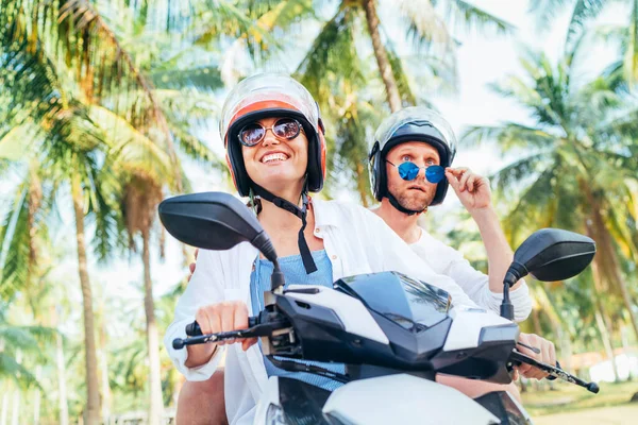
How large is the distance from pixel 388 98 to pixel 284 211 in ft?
35.0

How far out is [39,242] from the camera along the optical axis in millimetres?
19797

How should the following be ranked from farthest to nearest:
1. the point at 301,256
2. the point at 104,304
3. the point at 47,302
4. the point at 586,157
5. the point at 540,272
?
the point at 104,304, the point at 47,302, the point at 586,157, the point at 301,256, the point at 540,272

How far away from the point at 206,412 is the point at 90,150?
1525 cm

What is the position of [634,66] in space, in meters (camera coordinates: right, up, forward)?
(6.92, 3.21, 15.38)

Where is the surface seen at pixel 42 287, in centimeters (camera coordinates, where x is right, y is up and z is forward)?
(-1404, -380, 3553)

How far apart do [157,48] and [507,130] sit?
11509mm

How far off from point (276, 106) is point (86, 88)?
403 inches

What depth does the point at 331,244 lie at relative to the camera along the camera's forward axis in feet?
7.73

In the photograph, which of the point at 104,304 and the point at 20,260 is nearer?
the point at 20,260

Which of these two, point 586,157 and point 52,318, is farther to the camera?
point 52,318

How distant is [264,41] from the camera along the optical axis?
11820 millimetres

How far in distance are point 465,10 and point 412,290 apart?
555 inches

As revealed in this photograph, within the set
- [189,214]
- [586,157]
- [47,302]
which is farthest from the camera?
[47,302]

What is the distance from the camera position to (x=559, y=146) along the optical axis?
944 inches

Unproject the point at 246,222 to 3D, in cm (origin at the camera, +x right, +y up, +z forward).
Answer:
(-16, -2, 154)

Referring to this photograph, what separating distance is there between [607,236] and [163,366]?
2324cm

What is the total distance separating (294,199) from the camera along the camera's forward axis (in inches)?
101

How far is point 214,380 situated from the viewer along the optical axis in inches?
105

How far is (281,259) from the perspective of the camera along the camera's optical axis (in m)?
2.32

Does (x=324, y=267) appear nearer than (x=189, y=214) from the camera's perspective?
No

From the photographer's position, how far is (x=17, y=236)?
1736 centimetres

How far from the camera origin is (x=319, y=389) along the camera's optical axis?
158 cm
